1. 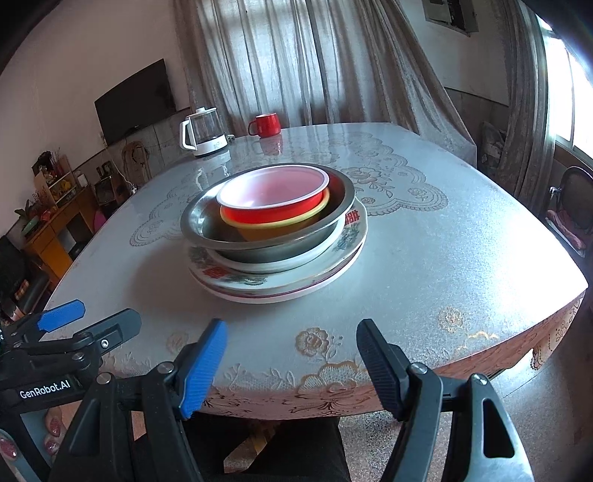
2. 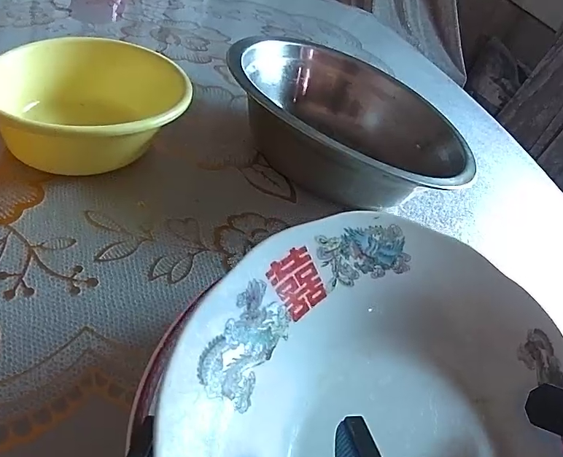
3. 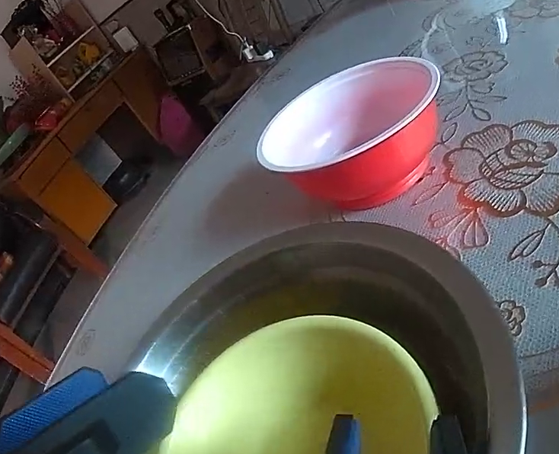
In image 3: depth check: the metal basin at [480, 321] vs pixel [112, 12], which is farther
Pixel [112, 12].

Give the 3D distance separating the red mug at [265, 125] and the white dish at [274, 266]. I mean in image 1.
761 mm.

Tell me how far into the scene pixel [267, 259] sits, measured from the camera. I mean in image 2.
148 mm.

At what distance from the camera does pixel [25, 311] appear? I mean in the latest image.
2320 mm.

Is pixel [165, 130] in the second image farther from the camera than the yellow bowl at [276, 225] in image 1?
Yes.

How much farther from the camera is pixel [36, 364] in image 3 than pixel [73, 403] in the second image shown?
2031 mm.

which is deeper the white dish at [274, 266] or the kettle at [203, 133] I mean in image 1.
The kettle.

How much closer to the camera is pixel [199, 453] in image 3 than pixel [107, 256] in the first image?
156 mm.

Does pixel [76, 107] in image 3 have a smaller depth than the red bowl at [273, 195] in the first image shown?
No.

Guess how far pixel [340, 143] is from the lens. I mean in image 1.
615 mm.

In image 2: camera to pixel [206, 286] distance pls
195 mm.

